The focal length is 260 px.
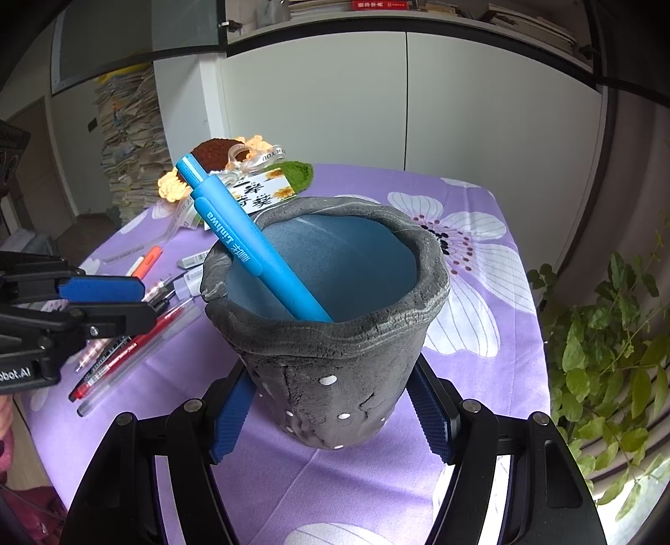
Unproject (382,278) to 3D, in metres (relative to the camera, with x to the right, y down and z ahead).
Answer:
(0.018, -0.003, 0.091)

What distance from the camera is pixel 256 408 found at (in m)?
0.133

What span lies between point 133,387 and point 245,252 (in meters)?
0.161

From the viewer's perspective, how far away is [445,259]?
22.9 cm

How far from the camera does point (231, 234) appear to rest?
0.068 metres

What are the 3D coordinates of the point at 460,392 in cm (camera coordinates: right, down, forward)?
(7.7, 6.4, 13.4)

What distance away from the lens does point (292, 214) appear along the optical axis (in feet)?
0.309

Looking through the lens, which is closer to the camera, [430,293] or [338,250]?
[430,293]

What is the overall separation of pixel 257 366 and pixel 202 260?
19.6 cm

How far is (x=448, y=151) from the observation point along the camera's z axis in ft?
1.711

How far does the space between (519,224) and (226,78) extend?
36.90 inches

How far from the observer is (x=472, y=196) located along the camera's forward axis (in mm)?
333

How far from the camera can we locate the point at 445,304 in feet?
0.611

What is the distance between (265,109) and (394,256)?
0.724 meters

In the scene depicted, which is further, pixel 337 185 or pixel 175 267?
pixel 337 185

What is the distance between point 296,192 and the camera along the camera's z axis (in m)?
0.343

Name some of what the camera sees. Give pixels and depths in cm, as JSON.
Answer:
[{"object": "grey clay pen pot", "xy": [331, 356], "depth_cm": 5.1}, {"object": "blue pen", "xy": [251, 243], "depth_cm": 7.1}]

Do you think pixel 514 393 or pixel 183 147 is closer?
pixel 514 393
